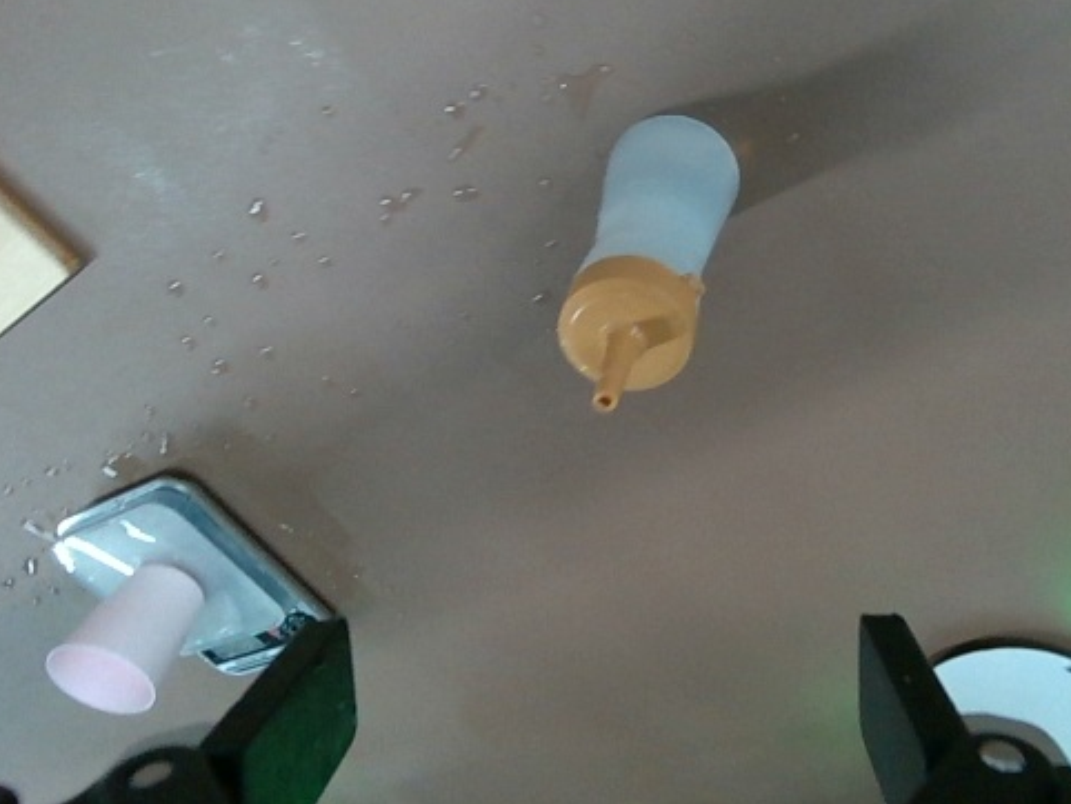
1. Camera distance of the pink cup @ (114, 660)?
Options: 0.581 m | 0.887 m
0.581 m
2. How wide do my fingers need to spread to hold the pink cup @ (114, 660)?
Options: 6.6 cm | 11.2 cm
6.6 cm
